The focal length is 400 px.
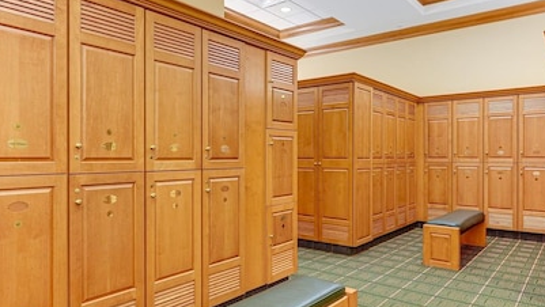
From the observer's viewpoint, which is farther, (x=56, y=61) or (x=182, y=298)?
(x=182, y=298)

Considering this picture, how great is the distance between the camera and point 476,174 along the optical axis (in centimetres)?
665

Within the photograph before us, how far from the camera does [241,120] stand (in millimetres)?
3462

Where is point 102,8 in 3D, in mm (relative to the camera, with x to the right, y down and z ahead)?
(-1039, -887, 2462)

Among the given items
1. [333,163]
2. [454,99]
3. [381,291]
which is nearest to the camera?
[381,291]

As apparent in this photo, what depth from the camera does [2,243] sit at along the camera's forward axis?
205 centimetres

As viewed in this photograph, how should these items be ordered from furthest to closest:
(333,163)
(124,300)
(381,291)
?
(333,163), (381,291), (124,300)

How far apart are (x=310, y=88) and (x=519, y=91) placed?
11.2ft

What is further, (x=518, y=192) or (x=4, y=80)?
(x=518, y=192)

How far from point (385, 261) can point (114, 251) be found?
11.6 ft

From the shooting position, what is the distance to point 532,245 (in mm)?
5819

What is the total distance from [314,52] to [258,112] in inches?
230

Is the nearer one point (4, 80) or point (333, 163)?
point (4, 80)

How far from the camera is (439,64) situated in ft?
24.6

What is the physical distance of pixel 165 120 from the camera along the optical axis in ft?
9.26

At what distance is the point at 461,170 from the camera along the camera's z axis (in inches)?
268

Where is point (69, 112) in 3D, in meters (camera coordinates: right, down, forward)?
(-1.16, -0.24, 2.30)

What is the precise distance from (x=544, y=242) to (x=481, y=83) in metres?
2.87

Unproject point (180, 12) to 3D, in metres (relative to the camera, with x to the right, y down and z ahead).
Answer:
(-0.66, -1.01, 2.88)

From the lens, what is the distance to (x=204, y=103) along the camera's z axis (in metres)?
3.10

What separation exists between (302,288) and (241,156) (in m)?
1.36

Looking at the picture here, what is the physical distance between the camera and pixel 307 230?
5.63 m

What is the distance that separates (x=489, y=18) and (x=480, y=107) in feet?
5.49
